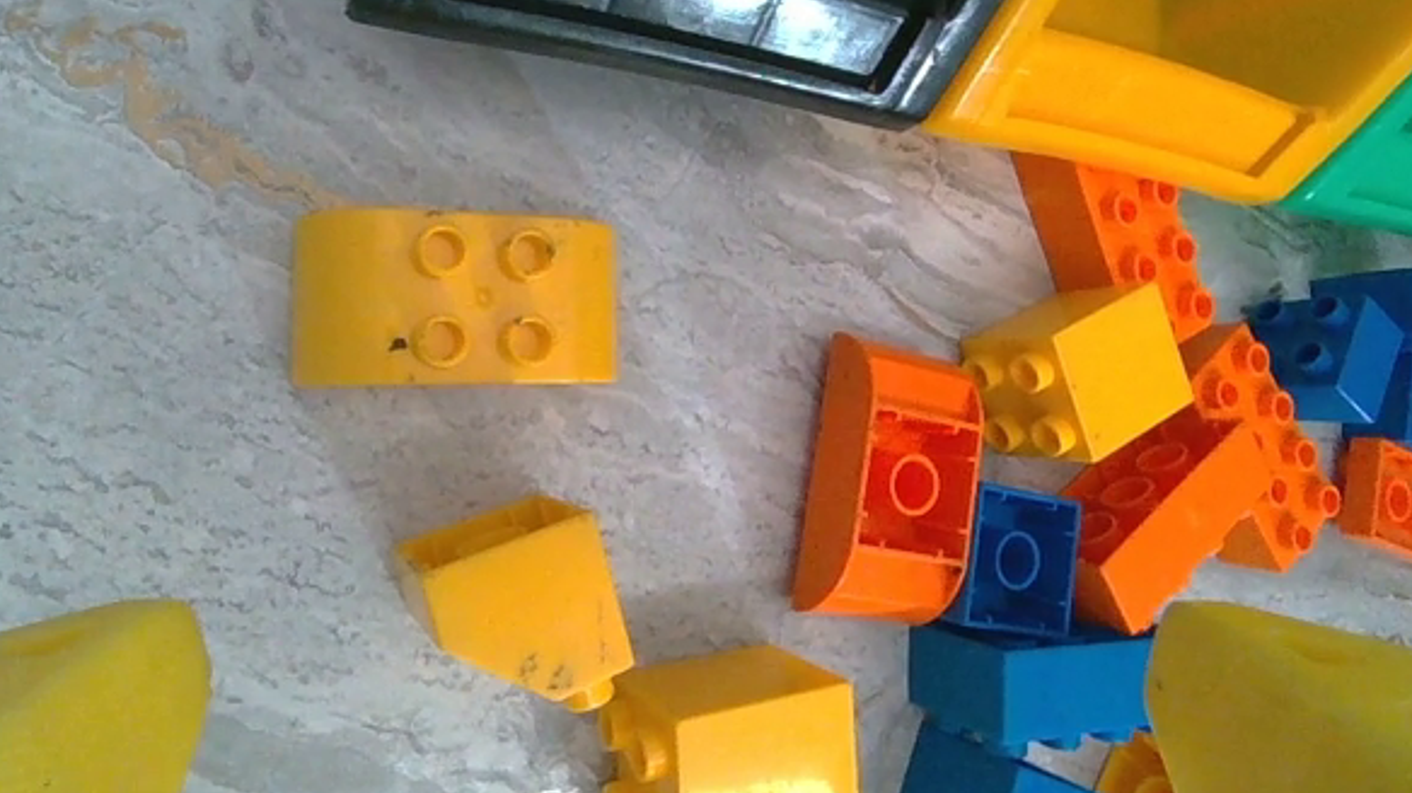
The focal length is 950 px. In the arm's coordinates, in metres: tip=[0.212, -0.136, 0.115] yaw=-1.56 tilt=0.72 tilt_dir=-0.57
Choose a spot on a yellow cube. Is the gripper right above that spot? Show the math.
Yellow cube: at (736, 757)
Where the gripper would land: (489, 564)
Gap right in the picture: about 0.048 m
Gap up in the picture: about -0.038 m
Picture right, in the arm's axes = (cos(yaw), sin(yaw)) = (cos(-1.56), sin(-1.56)) = (0.011, -1.000)
Picture up, in the arm's axes = (-sin(yaw), cos(yaw)) = (1.000, 0.011)
Move = gap right * picture right + gap up * picture up = 0.048 * (0.011, -1.000) + (-0.038) * (1.000, 0.011) = (-0.037, -0.048) m
Goal = tip + move = (0.212, -0.136) + (-0.037, -0.048) = (0.175, -0.184) m
Length of the move = sqrt((-0.037)^2 + (-0.048)^2) = 0.061 m
Lined up (within 0.02 m)? 0.061 >= 0.02, so no
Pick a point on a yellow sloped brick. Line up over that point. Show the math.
Yellow sloped brick: at (518, 600)
Where the gripper would land: (489, 564)
Gap right in the picture: about 0.006 m
Gap up in the picture: about -0.006 m
Picture right, in the arm's axes = (cos(yaw), sin(yaw)) = (cos(-1.56), sin(-1.56)) = (0.011, -1.000)
Picture up, in the arm's axes = (-sin(yaw), cos(yaw)) = (1.000, 0.011)
Move = gap right * picture right + gap up * picture up = 0.006 * (0.011, -1.000) + (-0.006) * (1.000, 0.011) = (-0.006, -0.006) m
Goal = tip + move = (0.212, -0.136) + (-0.006, -0.006) = (0.206, -0.142) m
Length of the move = sqrt((-0.006)^2 + (-0.006)^2) = 0.008 m
Lined up before the move (within 0.02 m)? 0.008 < 0.02, so yes
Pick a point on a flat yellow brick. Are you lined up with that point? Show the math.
Flat yellow brick: at (453, 298)
Where the gripper would land: (489, 564)
Gap right in the picture: about -0.005 m
Gap up in the picture: about 0.046 m
Picture right, in the arm's axes = (cos(yaw), sin(yaw)) = (cos(-1.56), sin(-1.56)) = (0.011, -1.000)
Picture up, in the arm's axes = (-sin(yaw), cos(yaw)) = (1.000, 0.011)
Move = gap right * picture right + gap up * picture up = -0.005 * (0.011, -1.000) + 0.046 * (1.000, 0.011) = (0.046, 0.006) m
Goal = tip + move = (0.212, -0.136) + (0.046, 0.006) = (0.258, -0.130) m
Length of the move = sqrt(0.046^2 + 0.006^2) = 0.046 m
Lined up (within 0.02 m)? 0.046 >= 0.02, so no
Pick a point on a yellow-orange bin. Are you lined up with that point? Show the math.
Yellow-orange bin: at (1135, 105)
Where the gripper would land: (489, 564)
Gap right in the picture: about 0.147 m
Gap up in the picture: about 0.096 m
Picture right, in the arm's axes = (cos(yaw), sin(yaw)) = (cos(-1.56), sin(-1.56)) = (0.011, -1.000)
Picture up, in the arm's axes = (-sin(yaw), cos(yaw)) = (1.000, 0.011)
Move = gap right * picture right + gap up * picture up = 0.147 * (0.011, -1.000) + 0.096 * (1.000, 0.011) = (0.098, -0.146) m
Goal = tip + move = (0.212, -0.136) + (0.098, -0.146) = (0.310, -0.282) m
Length of the move = sqrt(0.098^2 + (-0.146)^2) = 0.176 m
Lined up (within 0.02 m)? 0.176 >= 0.02, so no
